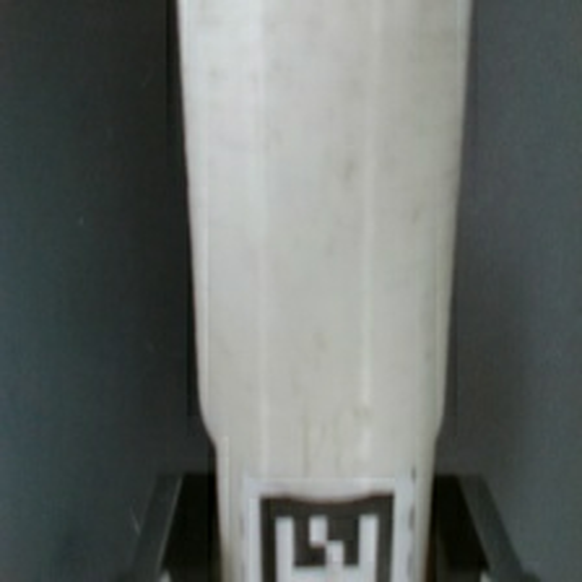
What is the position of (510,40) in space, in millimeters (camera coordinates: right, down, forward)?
(47, -30, 91)

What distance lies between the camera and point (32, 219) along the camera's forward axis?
89mm

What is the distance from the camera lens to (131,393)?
0.095 meters

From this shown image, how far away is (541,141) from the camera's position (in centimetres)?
9.4

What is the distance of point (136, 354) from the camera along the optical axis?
3.69 inches

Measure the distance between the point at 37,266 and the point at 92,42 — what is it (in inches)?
1.18

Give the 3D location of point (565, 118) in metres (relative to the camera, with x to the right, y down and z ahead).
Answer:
(0.061, -0.021, 0.093)

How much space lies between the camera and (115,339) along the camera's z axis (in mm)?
93

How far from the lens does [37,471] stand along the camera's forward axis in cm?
9.6

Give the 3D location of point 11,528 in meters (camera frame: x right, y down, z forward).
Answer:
(-0.067, 0.032, 0.097)

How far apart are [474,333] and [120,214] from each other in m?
0.083

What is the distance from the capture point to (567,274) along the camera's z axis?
0.098 m

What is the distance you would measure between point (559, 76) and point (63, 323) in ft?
0.378

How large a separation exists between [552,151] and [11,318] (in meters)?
0.123

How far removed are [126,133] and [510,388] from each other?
95mm

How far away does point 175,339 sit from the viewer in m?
0.094

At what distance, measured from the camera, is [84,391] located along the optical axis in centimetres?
9.4

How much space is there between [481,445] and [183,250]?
0.251 ft
